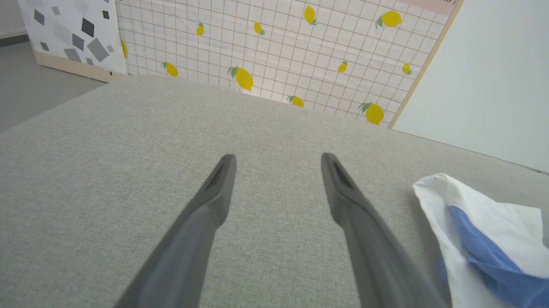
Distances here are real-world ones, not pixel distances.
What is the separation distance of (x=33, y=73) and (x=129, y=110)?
1.307 metres

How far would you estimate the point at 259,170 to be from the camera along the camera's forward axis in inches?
10.93

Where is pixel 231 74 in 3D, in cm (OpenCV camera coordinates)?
(-19.3, -36.0, 96.8)

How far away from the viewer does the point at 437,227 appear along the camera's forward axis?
23.0cm

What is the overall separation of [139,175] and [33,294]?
123 mm

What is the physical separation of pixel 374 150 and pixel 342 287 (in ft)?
0.802

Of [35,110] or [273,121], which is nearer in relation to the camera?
[273,121]

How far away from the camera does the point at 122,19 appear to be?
0.886 metres

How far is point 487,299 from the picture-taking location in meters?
0.189

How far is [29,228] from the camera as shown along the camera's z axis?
0.170 meters

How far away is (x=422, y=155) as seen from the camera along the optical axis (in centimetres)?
39.2

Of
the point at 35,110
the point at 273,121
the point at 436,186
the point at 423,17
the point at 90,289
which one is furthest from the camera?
the point at 35,110

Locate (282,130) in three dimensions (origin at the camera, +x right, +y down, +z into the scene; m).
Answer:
(0.012, -0.040, 0.367)

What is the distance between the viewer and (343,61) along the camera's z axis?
86.6cm

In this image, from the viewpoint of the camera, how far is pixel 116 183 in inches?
8.73

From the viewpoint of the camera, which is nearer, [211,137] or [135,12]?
[211,137]

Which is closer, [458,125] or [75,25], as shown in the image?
[75,25]

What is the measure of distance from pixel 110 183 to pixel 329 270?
0.231m

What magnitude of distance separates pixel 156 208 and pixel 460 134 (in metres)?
1.459

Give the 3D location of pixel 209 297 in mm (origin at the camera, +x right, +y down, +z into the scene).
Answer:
(-50, 109, 166)

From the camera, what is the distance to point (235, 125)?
0.351 meters

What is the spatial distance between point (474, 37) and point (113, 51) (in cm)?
162.3

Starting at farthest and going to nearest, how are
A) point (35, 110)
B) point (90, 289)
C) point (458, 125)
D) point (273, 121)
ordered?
point (458, 125), point (35, 110), point (273, 121), point (90, 289)
